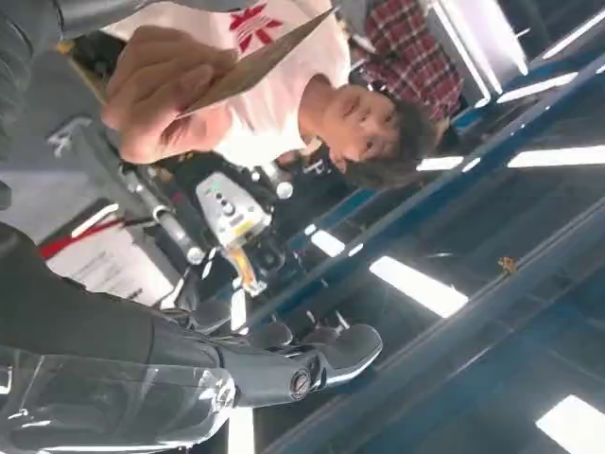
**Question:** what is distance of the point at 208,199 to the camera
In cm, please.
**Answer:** About 202.3 centimetres.

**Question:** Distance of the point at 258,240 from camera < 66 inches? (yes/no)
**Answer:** No.

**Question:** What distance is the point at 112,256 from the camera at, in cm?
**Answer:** About 591.6 centimetres.

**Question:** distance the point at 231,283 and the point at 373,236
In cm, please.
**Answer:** About 303.0 centimetres.

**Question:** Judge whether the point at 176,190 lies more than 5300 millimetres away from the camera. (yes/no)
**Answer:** No.

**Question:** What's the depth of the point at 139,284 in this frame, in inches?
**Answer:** About 241.7 inches.

